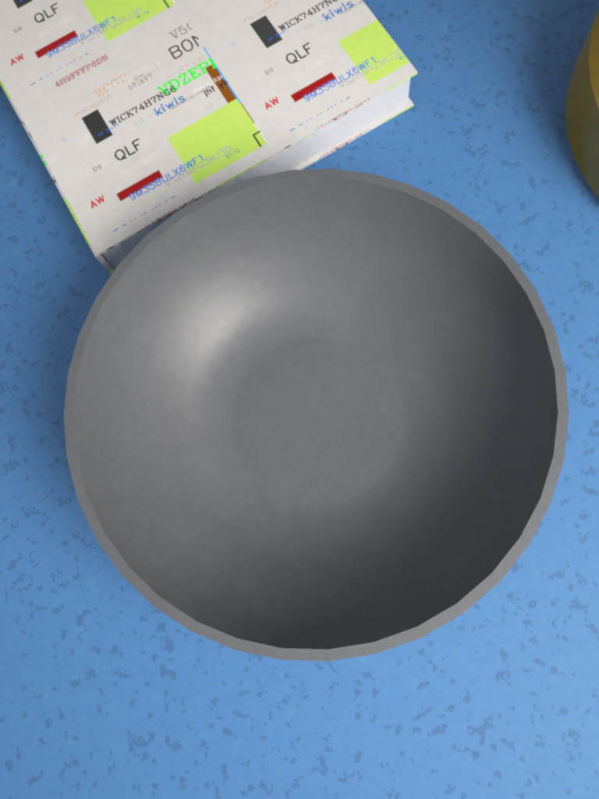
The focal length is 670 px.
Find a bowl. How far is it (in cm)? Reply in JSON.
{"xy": [316, 414], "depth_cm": 23.5}
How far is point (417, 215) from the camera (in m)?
0.21
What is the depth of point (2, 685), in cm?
22.7
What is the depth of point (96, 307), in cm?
21.0
